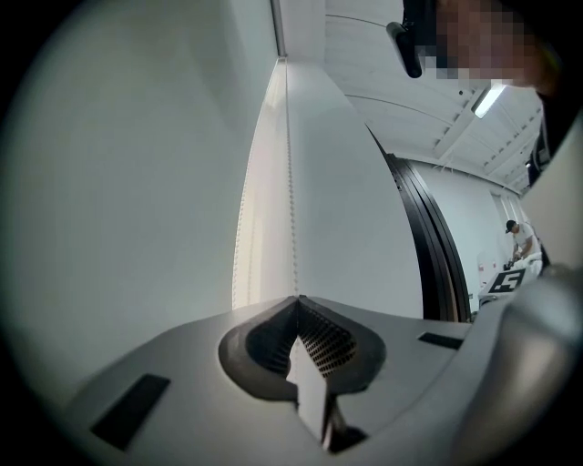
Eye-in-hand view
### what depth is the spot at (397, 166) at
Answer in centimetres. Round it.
Approximately 39 centimetres.

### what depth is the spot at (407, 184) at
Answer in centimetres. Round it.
Approximately 37 centimetres.

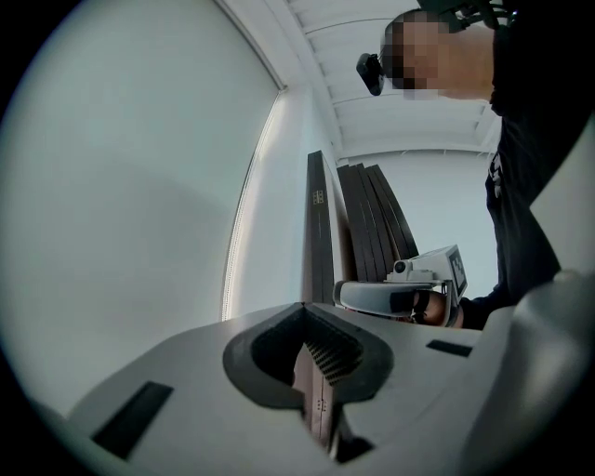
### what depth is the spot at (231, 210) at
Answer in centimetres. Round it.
Approximately 44 centimetres.

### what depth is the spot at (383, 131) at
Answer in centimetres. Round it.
Approximately 117 centimetres.

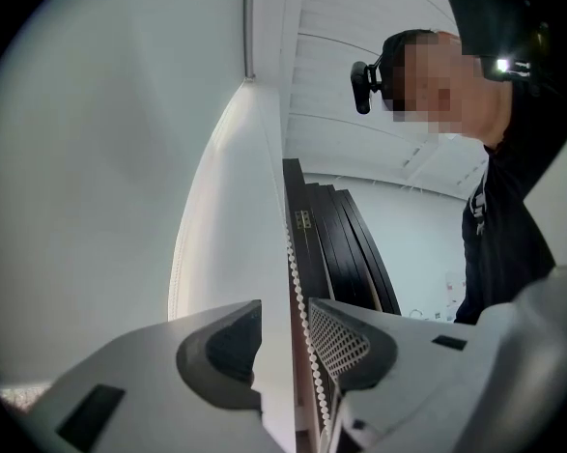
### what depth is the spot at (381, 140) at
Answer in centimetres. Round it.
Approximately 137 centimetres.

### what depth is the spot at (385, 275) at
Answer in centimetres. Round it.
Approximately 42 centimetres.

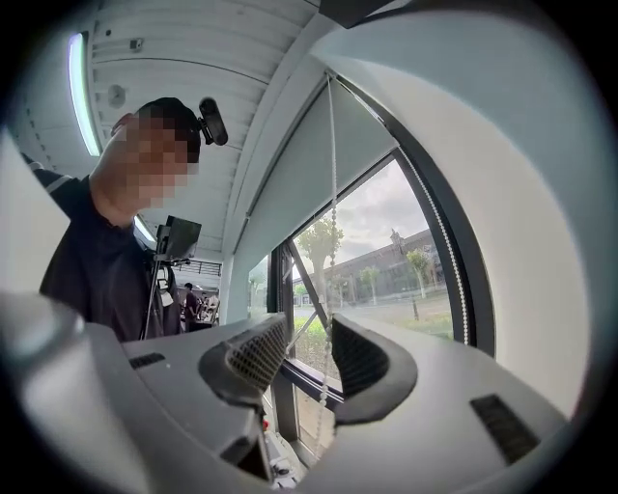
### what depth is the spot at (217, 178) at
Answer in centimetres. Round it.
Approximately 159 centimetres.

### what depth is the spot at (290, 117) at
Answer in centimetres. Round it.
Approximately 80 centimetres.

